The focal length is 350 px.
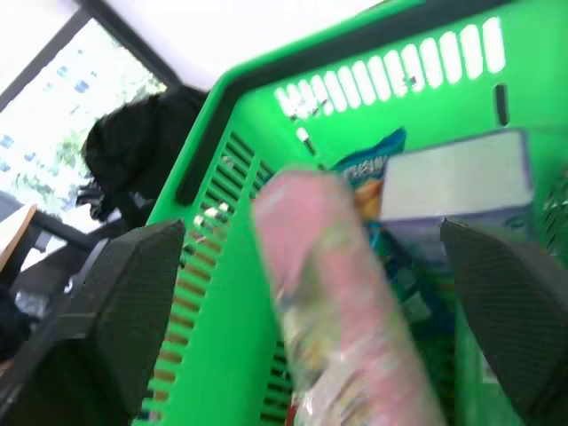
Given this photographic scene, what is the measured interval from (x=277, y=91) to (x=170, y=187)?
0.113 meters

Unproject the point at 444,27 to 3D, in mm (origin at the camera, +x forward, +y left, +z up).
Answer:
(200, -92, 108)

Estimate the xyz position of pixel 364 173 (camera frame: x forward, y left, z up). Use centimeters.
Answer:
(26.7, -6.1, 3.1)

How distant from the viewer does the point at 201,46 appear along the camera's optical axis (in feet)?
2.644

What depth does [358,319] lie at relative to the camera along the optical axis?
166 mm

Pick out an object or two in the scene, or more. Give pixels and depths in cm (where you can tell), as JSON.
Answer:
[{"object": "pale box", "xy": [452, 182], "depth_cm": 20.0}, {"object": "black bag", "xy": [133, 146]}, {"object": "pink-ended packet", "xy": [333, 302]}]

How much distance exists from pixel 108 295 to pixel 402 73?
0.756 ft

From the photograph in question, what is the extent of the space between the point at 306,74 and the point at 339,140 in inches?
2.77

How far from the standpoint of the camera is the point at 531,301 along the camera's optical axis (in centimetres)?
6.6

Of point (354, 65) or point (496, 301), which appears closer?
point (496, 301)

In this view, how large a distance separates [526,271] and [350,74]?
8.23 inches

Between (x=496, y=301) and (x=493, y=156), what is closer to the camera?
(x=496, y=301)

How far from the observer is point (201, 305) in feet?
0.769

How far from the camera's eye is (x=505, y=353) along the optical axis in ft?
0.244

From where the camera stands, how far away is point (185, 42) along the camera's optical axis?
0.811m

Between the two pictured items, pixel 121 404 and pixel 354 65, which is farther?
pixel 354 65

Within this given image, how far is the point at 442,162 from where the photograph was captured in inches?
8.29

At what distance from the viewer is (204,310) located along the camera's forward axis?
236mm
